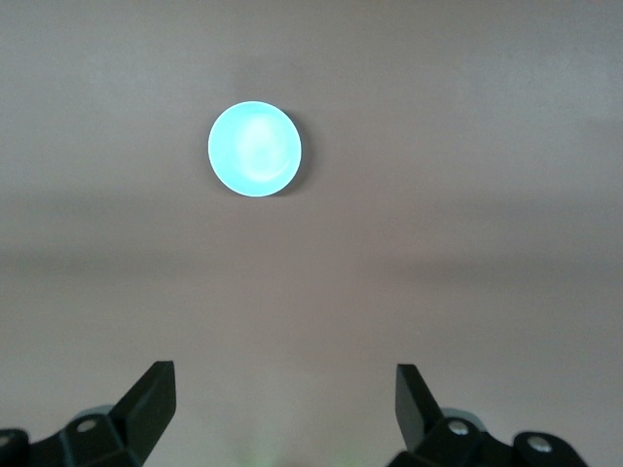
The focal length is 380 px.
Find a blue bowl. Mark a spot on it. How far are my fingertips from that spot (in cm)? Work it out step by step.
Where the fingertips would meet: pixel (289, 372), depth ≈ 16.4 cm
Blue bowl: pixel (254, 141), depth ≈ 52.0 cm
Forward = object depth - fingertip depth = 52.0 - 16.4 = 35.6 cm
Right of the fingertips ≈ -7.1 cm
Down from the fingertips ≈ -18.9 cm
Total distance = sqrt(forward^2 + right^2 + down^2) = sqrt(35.6^2 + (-7.1)^2 + (-18.9)^2) = 40.9 cm
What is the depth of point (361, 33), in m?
0.48
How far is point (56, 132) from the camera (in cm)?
52.8
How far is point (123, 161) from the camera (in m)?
0.54
